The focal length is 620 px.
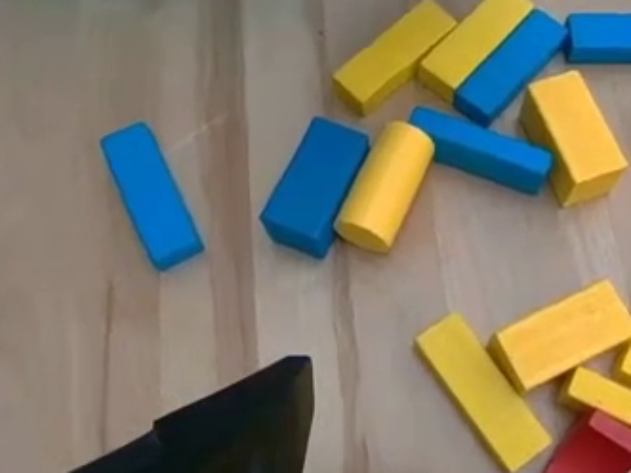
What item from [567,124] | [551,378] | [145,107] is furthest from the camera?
[145,107]

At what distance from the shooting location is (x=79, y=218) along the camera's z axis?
34.9cm

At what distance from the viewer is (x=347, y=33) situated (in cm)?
37.1

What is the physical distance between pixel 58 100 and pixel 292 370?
0.326 meters

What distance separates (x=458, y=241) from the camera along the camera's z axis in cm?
31.5

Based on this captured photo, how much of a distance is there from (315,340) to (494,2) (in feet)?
0.712

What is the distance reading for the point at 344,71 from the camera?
1.138 feet

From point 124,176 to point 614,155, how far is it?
9.73 inches

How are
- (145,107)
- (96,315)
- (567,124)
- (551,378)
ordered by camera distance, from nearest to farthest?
(551,378) → (567,124) → (96,315) → (145,107)

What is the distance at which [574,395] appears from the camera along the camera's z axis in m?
0.255

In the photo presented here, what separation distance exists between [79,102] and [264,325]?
0.553 feet

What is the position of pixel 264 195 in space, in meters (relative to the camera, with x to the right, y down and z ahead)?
(-0.025, -0.021, 0.339)

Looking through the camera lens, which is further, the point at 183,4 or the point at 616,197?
the point at 183,4

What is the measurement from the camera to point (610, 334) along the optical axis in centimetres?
25.9

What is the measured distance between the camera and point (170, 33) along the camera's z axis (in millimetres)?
386

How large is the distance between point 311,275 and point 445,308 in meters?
0.070

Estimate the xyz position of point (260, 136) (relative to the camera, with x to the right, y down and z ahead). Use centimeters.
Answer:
(-2.8, -5.4, 35.3)

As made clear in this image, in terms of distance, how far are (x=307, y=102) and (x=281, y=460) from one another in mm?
288

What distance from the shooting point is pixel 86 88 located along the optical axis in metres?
0.379

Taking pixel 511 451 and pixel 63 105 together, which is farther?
pixel 63 105

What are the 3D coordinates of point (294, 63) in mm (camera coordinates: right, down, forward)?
(-10, -98, 368)

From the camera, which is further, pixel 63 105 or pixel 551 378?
pixel 63 105

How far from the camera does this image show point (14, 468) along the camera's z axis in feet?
1.002
